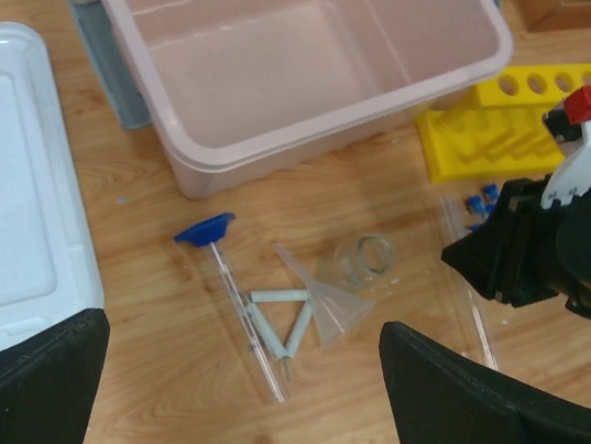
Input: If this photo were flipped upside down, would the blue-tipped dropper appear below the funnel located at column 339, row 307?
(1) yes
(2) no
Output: 1
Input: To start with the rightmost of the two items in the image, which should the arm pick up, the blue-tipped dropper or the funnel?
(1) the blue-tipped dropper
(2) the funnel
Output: 2
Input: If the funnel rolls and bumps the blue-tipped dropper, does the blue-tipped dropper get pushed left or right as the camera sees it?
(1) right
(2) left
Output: 2
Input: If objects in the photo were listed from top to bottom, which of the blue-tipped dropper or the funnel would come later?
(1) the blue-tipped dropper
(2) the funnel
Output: 2
